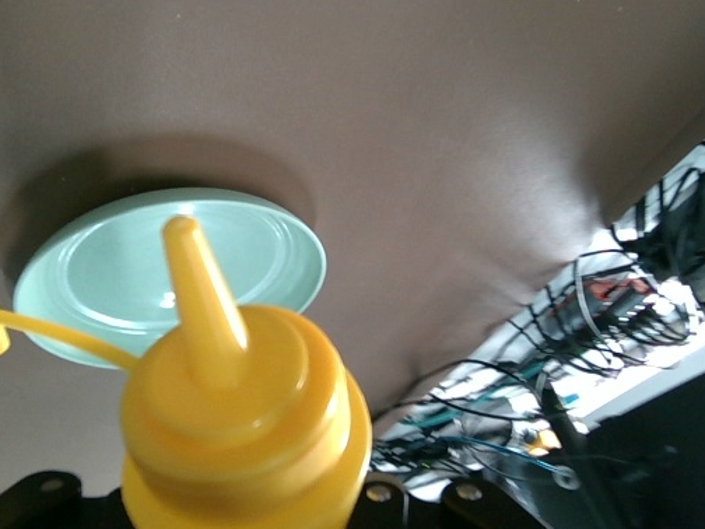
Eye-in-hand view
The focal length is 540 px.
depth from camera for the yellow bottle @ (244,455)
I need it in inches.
3.6 inches
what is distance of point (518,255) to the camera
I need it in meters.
0.539 meters
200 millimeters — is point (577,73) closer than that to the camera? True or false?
False
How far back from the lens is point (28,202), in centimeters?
28.1 centimeters
